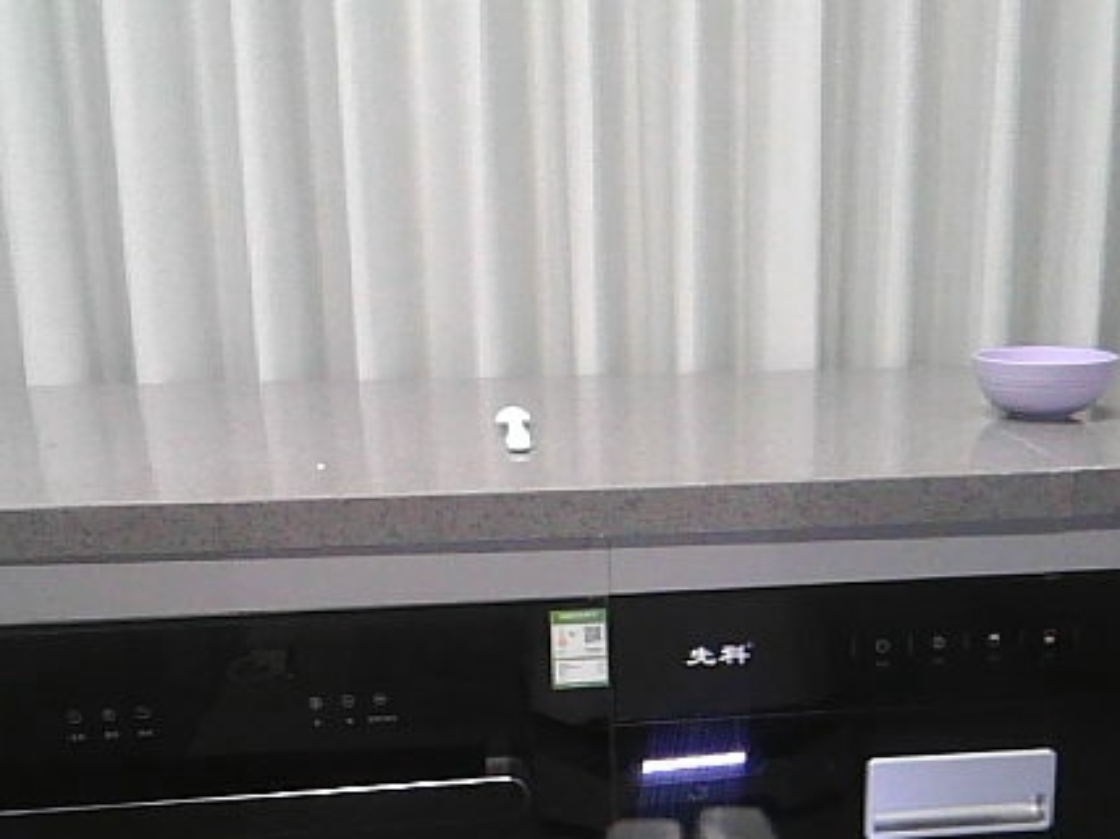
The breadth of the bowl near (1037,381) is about 6.8 centimetres.
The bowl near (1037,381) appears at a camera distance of 120.4 centimetres.
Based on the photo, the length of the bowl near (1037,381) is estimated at 11.3 centimetres.
